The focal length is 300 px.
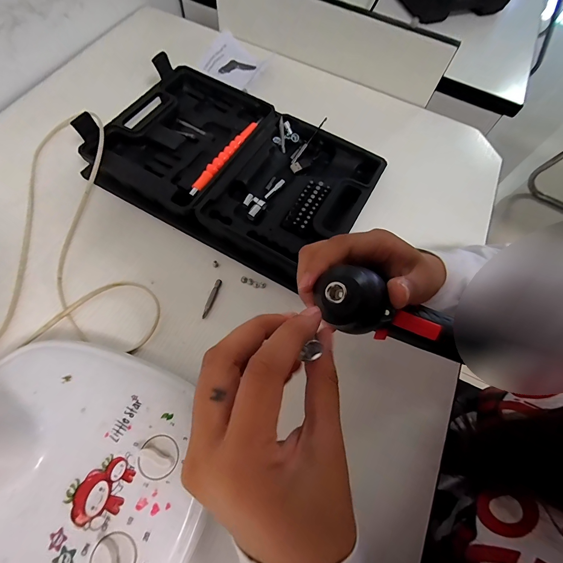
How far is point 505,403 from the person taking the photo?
0.27 m

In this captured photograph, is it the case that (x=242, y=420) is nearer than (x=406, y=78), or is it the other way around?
(x=242, y=420)

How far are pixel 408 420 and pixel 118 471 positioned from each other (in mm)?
269

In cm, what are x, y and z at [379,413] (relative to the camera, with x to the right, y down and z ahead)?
(10.4, 14.0, 31.9)

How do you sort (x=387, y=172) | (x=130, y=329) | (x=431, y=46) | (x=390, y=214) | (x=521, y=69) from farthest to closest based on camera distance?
(x=521, y=69)
(x=390, y=214)
(x=387, y=172)
(x=431, y=46)
(x=130, y=329)

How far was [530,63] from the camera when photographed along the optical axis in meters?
1.64

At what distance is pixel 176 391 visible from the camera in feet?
0.86

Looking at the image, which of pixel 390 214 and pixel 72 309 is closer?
pixel 72 309

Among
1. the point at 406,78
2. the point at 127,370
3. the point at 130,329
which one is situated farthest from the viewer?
the point at 406,78

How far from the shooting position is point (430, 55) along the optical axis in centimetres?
44.7

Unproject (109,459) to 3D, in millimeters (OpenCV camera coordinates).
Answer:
(-134, 139, 236)

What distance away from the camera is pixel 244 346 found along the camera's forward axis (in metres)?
0.14

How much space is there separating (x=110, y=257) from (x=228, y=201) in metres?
0.16

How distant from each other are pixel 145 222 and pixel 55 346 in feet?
0.57

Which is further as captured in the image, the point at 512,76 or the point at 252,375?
the point at 512,76

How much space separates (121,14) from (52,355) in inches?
24.13

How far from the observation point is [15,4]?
40.0 centimetres

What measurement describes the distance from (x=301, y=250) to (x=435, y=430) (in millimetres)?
236

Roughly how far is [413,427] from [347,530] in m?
0.21

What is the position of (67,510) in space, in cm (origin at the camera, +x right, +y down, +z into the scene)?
(-15.6, 16.8, 22.0)

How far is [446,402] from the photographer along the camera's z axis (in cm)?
30.7

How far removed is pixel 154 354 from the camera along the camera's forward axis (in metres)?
0.31

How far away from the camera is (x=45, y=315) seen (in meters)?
0.32
